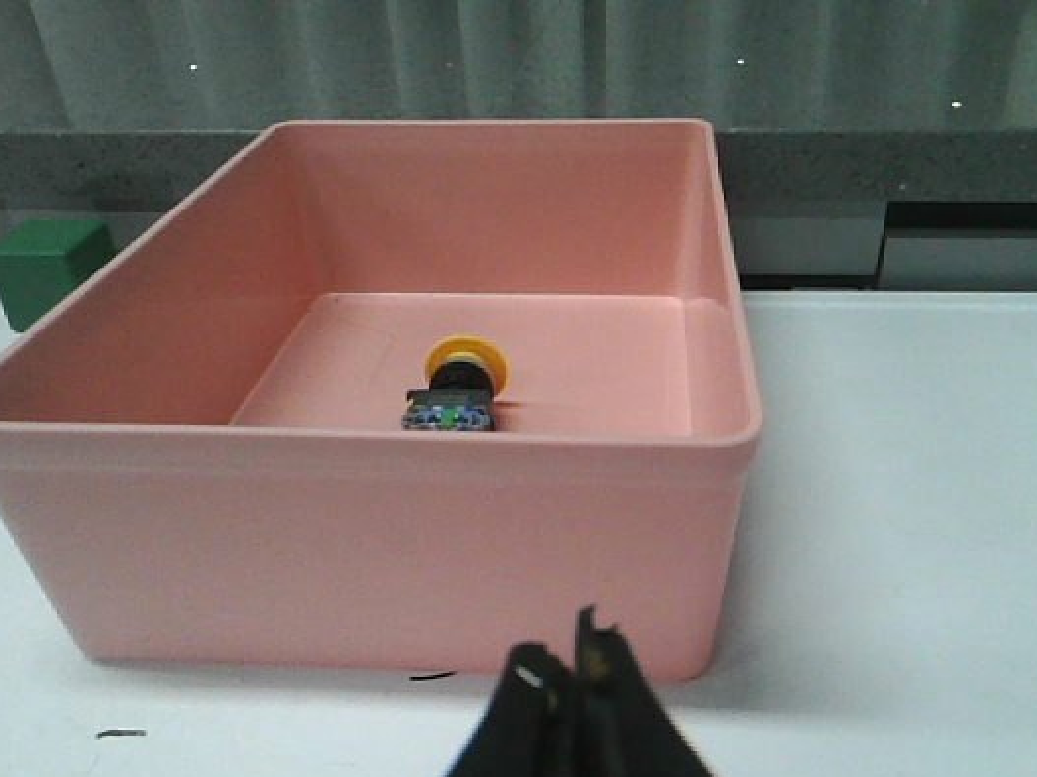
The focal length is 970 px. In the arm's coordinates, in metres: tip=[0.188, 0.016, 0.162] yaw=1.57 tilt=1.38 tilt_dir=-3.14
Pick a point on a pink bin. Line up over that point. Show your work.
Pink bin: pixel (380, 530)
Where the gripper would land: below the image
Gap right in the image ~ -0.058 m
Gap up in the image ~ 0.151 m
Image right, in the arm's axes = (cos(yaw), sin(yaw)) = (cos(1.57), sin(1.57)) = (0.001, 1.000)
Image up, in the arm's axes = (-sin(yaw), cos(yaw)) = (-1.000, 0.001)
Move = gap right * image right + gap up * image up = -0.058 * (0.001, 1.000) + 0.151 * (-1.000, 0.001) = (-0.151, -0.058) m
Target = tip + move = (0.188, 0.016) + (-0.151, -0.058) = (0.037, -0.042) m
Distance to move = sqrt((-0.151)**2 + (-0.058)**2) = 0.162 m
Already lined up (within 0.02 m)? 0.162 >= 0.02, so no
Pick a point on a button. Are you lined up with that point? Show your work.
Button: pixel (457, 384)
Where the gripper would land: below the image
Gap right in the image ~ -0.051 m
Gap up in the image ~ 0.299 m
Image right, in the arm's axes = (cos(yaw), sin(yaw)) = (cos(1.57), sin(1.57)) = (0.001, 1.000)
Image up, in the arm's axes = (-sin(yaw), cos(yaw)) = (-1.000, 0.001)
Move = gap right * image right + gap up * image up = -0.051 * (0.001, 1.000) + 0.299 * (-1.000, 0.001) = (-0.299, -0.051) m
Target = tip + move = (0.188, 0.016) + (-0.299, -0.051) = (-0.111, -0.035) m
Distance to move = sqrt((-0.299)**2 + (-0.051)**2) = 0.303 m
Lined up (within 0.02 m)? 0.303 >= 0.02, so no
